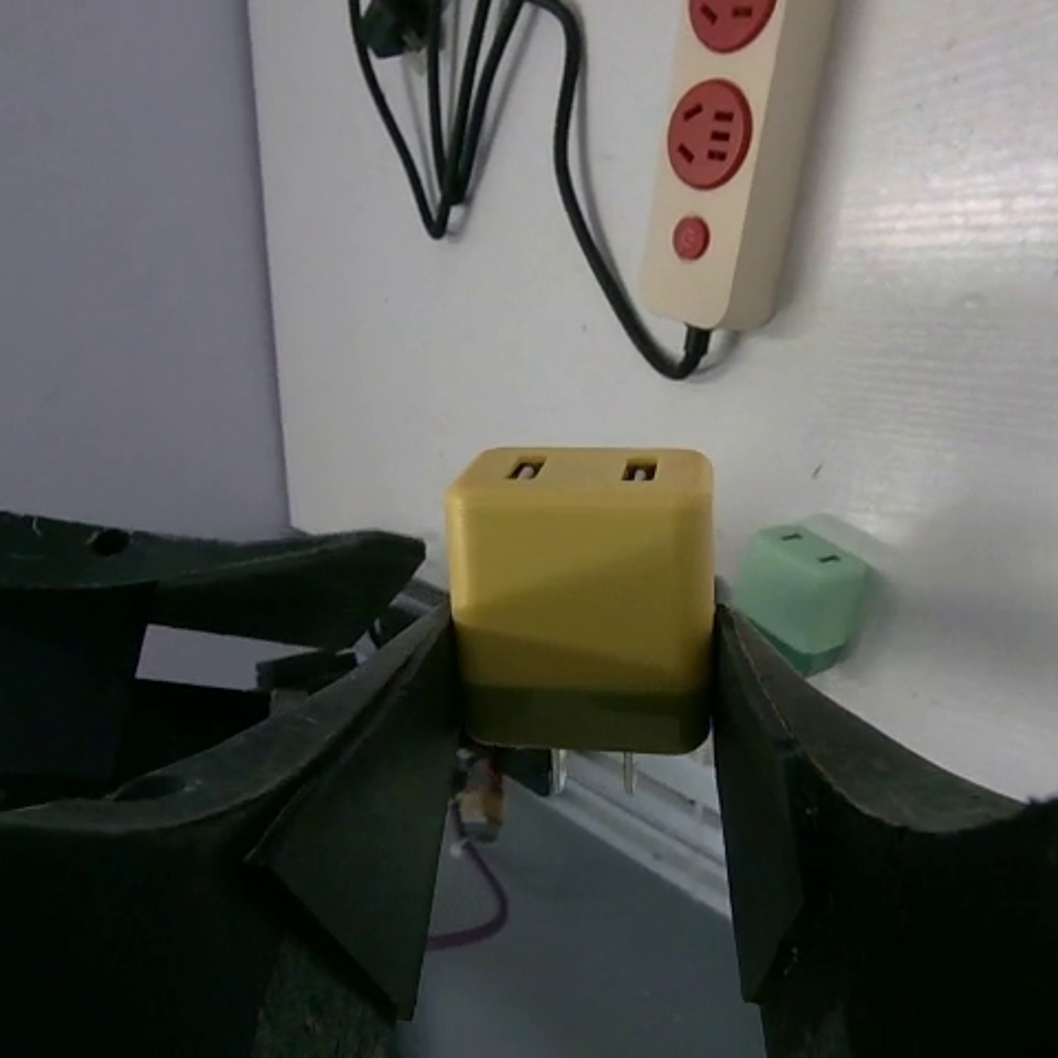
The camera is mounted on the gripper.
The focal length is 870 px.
Q: If the green plug at <803, 585> and the yellow plug at <578, 545> were accidentally swapped, on which side of the yellow plug at <578, 545> would the green plug at <803, 585> then be, right or left?
A: left
Q: To bring the camera into contact with one of the yellow plug at <578, 545> or the green plug at <803, 585>, which needs more travel?
A: the green plug
Q: Should the photographer's focus distance for the yellow plug at <578, 545> be set nearer or farther compared with that for the green plug at <803, 585>?
A: nearer
Q: Sweeping the gripper from the image's right edge toward its left edge, which object does it meet first, the green plug at <803, 585> or the yellow plug at <578, 545>?
A: the green plug
